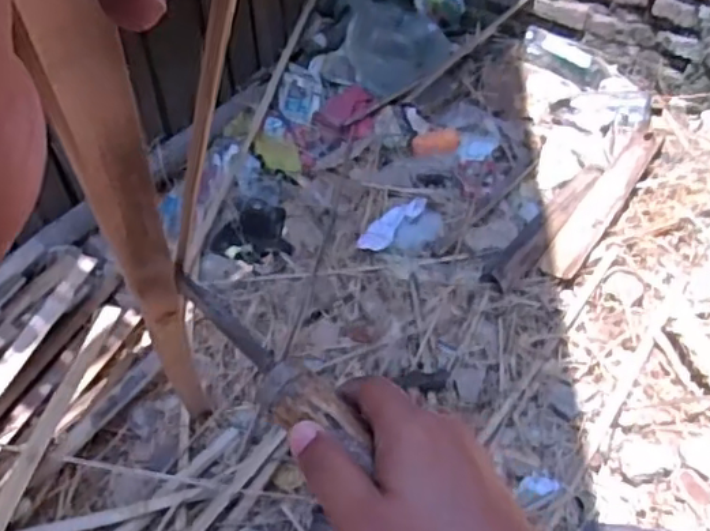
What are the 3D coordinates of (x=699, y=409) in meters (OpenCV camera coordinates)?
(0.433, 0.181, 0.922)

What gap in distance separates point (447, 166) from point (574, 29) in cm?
42.8

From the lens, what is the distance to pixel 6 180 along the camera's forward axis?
13.4 cm

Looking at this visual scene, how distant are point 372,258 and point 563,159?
394mm

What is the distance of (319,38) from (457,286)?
0.605 meters

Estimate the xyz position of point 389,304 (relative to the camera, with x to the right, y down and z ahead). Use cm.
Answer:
(4.9, 5.5, 107.6)

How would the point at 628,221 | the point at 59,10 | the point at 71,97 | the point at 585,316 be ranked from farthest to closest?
the point at 628,221, the point at 585,316, the point at 71,97, the point at 59,10

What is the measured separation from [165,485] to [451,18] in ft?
3.548

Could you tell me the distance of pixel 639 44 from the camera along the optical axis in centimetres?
139.2

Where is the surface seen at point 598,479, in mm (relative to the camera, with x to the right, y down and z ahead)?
(289, 255, 878)

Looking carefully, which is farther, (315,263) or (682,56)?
(682,56)

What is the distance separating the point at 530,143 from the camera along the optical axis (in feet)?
4.326

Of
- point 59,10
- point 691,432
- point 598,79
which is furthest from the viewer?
point 598,79

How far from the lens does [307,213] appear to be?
3.926ft

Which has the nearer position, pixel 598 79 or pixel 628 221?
pixel 628 221

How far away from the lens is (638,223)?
3.792ft

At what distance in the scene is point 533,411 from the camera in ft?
3.114

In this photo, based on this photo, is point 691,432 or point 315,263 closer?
point 691,432

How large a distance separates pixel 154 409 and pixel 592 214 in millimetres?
691

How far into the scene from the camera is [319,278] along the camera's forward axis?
110.8 cm

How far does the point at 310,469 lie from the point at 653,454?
68.3 centimetres

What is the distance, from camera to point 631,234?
3.744ft

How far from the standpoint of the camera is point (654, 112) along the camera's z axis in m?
1.363
